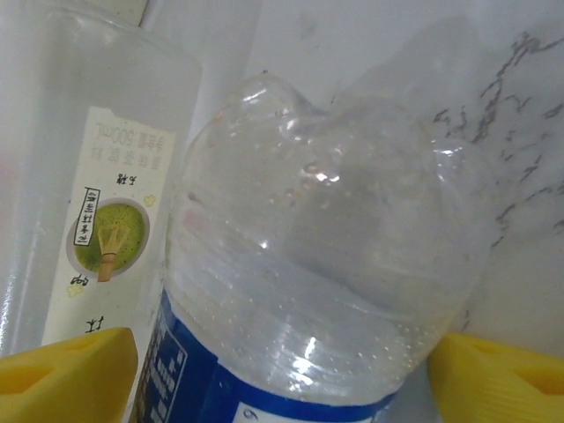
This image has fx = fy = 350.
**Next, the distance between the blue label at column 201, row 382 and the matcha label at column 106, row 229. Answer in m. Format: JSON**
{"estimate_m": 0.068}

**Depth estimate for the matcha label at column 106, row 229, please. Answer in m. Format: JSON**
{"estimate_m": 0.117}

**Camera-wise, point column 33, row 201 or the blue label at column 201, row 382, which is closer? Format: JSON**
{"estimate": "blue label at column 201, row 382"}

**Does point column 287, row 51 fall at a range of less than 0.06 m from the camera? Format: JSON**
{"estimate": false}

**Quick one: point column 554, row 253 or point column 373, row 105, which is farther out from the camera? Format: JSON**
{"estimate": "point column 373, row 105"}

